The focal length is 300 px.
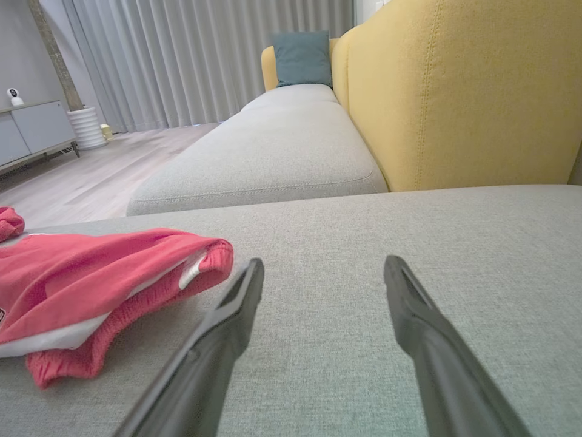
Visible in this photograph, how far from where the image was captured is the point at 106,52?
3.511 metres

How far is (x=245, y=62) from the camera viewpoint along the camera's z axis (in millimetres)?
3453

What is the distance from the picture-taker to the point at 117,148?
9.992 feet

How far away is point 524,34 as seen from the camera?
0.399 metres

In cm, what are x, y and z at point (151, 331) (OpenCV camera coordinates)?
(-10.1, 8.3, 22.1)

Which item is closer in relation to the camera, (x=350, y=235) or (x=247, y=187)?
(x=350, y=235)

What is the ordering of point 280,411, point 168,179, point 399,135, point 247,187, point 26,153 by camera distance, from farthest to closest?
1. point 26,153
2. point 168,179
3. point 247,187
4. point 399,135
5. point 280,411

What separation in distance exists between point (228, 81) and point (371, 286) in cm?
375.0

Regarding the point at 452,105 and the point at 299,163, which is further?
the point at 299,163

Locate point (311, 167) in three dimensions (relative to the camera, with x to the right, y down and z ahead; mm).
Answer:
(42, -103, 619)

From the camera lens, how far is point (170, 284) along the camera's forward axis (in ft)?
0.613

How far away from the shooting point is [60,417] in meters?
0.173

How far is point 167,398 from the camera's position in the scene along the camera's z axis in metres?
0.060

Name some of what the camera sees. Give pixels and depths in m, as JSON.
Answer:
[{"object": "garment", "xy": [71, 267], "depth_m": 0.196}, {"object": "yellow backrest", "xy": [464, 90], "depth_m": 0.442}]

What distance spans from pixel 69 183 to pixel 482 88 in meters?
2.447

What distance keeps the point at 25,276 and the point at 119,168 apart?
7.910ft

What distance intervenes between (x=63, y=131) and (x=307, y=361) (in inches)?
131.46

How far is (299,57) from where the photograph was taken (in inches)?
99.21
